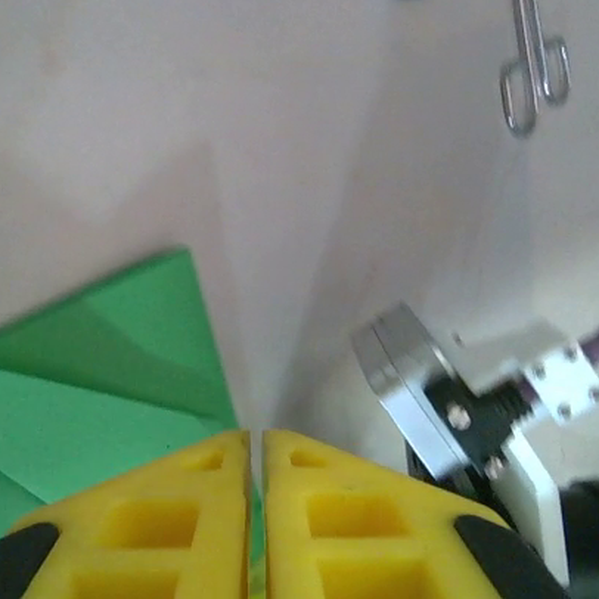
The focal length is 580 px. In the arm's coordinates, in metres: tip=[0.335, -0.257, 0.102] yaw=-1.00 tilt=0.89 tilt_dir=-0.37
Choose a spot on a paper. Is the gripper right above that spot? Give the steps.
Paper: at (56, 394)
Going straight down, the gripper lands at: (32, 384)
Gap right in the image ≈ 0.007 m
Gap up in the image ≈ -0.004 m
Image right, in the arm's axes = (cos(yaw), sin(yaw)) = (cos(-1.00), sin(-1.00)) = (0.540, -0.841)
Image up, in the arm's axes = (-sin(yaw), cos(yaw)) = (0.841, 0.540)
Move = gap right × image right + gap up × image up = 0.007 × (0.540, -0.841) + (-0.004) × (0.841, 0.540) = (0.000, -0.008) m
Goal = tip + move = (0.335, -0.257) + (0.000, -0.008) = (0.335, -0.265) m
Length of the move = √(0.000² + (-0.008)²) = 0.008 m
Lined up (within 0.02 m)? 0.008 < 0.02, so yes
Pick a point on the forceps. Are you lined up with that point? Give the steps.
Forceps: at (527, 55)
Going straight down, the gripper lands at: (32, 384)
Gap right in the image ≈ 0.320 m
Gap up in the image ≈ 0.162 m
Image right, in the arm's axes = (cos(yaw), sin(yaw)) = (cos(-1.00), sin(-1.00)) = (0.540, -0.841)
Image up, in the arm's axes = (-sin(yaw), cos(yaw)) = (0.841, 0.540)
Move = gap right × image right + gap up × image up = 0.320 × (0.540, -0.841) + 0.162 × (0.841, 0.540) = (0.309, -0.182) m
Goal = tip + move = (0.335, -0.257) + (0.309, -0.182) = (0.644, -0.439) m
Length of the move = √(0.309² + (-0.182)²) = 0.359 m
Lined up (within 0.02 m)? 0.359 ≥ 0.02, so no
